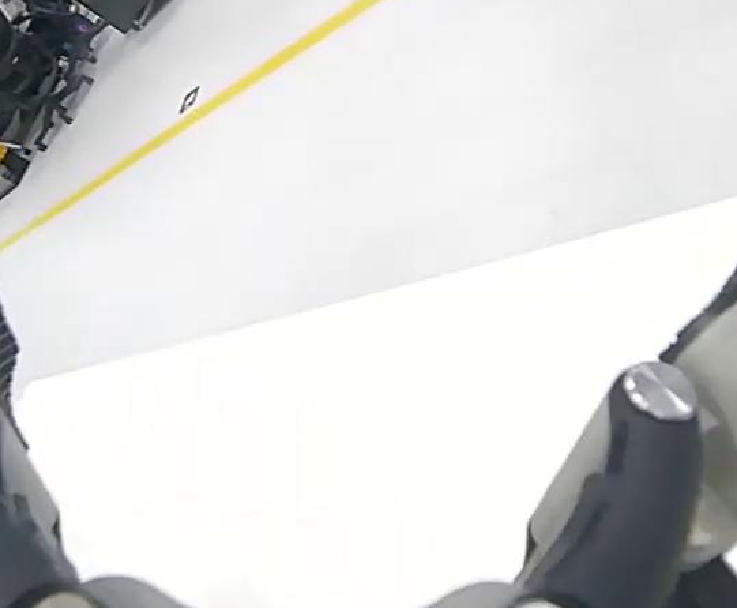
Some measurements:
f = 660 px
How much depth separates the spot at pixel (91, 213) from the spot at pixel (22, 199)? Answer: 2.7 ft
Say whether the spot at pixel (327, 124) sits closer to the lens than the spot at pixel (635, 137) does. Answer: No
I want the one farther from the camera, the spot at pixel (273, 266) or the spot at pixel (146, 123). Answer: The spot at pixel (146, 123)
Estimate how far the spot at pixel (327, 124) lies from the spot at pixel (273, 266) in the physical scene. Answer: 1.5 ft
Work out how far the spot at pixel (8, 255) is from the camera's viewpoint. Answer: 10.7 ft
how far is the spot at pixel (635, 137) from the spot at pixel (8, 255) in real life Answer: 10.4 ft
